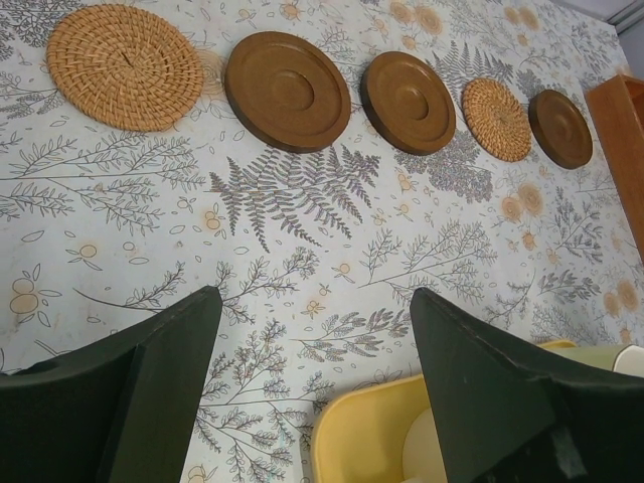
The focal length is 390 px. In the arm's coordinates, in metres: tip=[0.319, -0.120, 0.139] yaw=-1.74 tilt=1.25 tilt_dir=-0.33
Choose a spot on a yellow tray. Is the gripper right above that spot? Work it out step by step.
Yellow tray: at (360, 430)
Spot straight below the gripper: (232, 333)
Offset right in the image ~ 0.095 m
Offset up in the image ~ -0.062 m
Image right, in the arm's axes = (cos(yaw), sin(yaw)) = (cos(-1.74), sin(-1.74)) = (-0.168, -0.986)
Image up, in the arm's axes = (-sin(yaw), cos(yaw)) = (0.986, -0.168)
Move = offset right * image right + offset up * image up = 0.095 * (-0.168, -0.986) + (-0.062) * (0.986, -0.168) = (-0.077, -0.083) m
Goal = tip + move = (0.319, -0.120) + (-0.077, -0.083) = (0.242, -0.203) m
Length of the move = sqrt((-0.077)**2 + (-0.083)**2) = 0.113 m
Lined up (within 0.02 m)? 0.113 >= 0.02, so no
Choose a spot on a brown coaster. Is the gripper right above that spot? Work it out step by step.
Brown coaster: at (122, 64)
Spot straight below the gripper: (232, 333)
Offset right in the image ~ -0.094 m
Offset up in the image ~ 0.177 m
Image right, in the arm's axes = (cos(yaw), sin(yaw)) = (cos(-1.74), sin(-1.74)) = (-0.168, -0.986)
Image up, in the arm's axes = (-sin(yaw), cos(yaw)) = (0.986, -0.168)
Move = offset right * image right + offset up * image up = -0.094 * (-0.168, -0.986) + 0.177 * (0.986, -0.168) = (0.190, 0.063) m
Goal = tip + move = (0.319, -0.120) + (0.190, 0.063) = (0.509, -0.057) m
Length of the move = sqrt(0.190**2 + 0.063**2) = 0.200 m
Lined up (within 0.02 m)? 0.200 >= 0.02, so no
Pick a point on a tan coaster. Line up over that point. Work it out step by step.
Tan coaster: at (495, 115)
Spot straight below the gripper: (232, 333)
Offset right in the image ~ 0.278 m
Offset up in the image ~ 0.260 m
Image right, in the arm's axes = (cos(yaw), sin(yaw)) = (cos(-1.74), sin(-1.74)) = (-0.168, -0.986)
Image up, in the arm's axes = (-sin(yaw), cos(yaw)) = (0.986, -0.168)
Move = offset right * image right + offset up * image up = 0.278 * (-0.168, -0.986) + 0.260 * (0.986, -0.168) = (0.210, -0.318) m
Goal = tip + move = (0.319, -0.120) + (0.210, -0.318) = (0.529, -0.438) m
Length of the move = sqrt(0.210**2 + (-0.318)**2) = 0.381 m
Lined up to begin with (within 0.02 m)? 0.381 >= 0.02, so no
